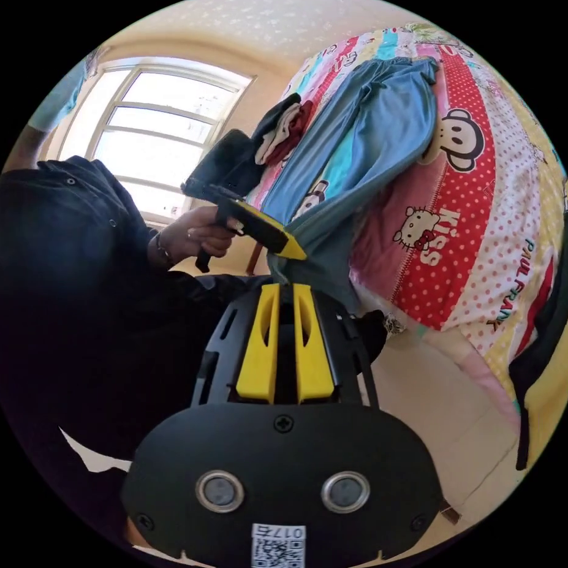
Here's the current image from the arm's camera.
- Based on this photo, what's the distance between the surface at (255, 355) and the surface at (366, 272)?
- 27.1 cm
- Depth of the surface at (255, 355) from the viewer?
- 7.0 cm
- Calculate the distance from the surface at (160, 198) to the surface at (418, 187).
- 177.6 cm
- Tell me whether the surface at (166, 160) is closer to the camera than the surface at (367, 277). Reply YES or NO.
- NO
- How far away does the surface at (160, 198) sit from the point where this was shot?
- 119.7 cm
- Looking at this photo, what's the depth of the surface at (418, 187)?
- 20.3 cm
- So how far away from us is the surface at (217, 246) in this picture?
- 21.8 cm
